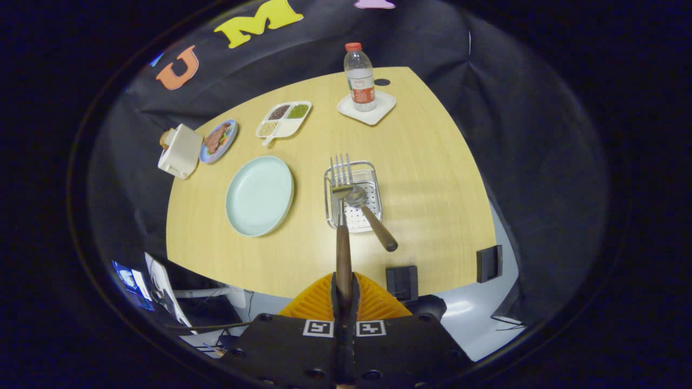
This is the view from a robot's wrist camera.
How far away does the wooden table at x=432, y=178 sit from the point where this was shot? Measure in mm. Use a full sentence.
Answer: Relative to the camera, the wooden table at x=432, y=178 sits at a depth of 321 millimetres.
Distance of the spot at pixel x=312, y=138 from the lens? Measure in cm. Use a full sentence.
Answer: The spot at pixel x=312, y=138 is at a depth of 41.0 centimetres.
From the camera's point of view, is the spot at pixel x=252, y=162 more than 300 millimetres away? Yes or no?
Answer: yes
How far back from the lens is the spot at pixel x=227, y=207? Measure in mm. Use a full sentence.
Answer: From where the picture was taken, the spot at pixel x=227, y=207 is about 358 millimetres away.
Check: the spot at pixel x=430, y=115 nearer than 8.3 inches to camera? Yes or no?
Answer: no
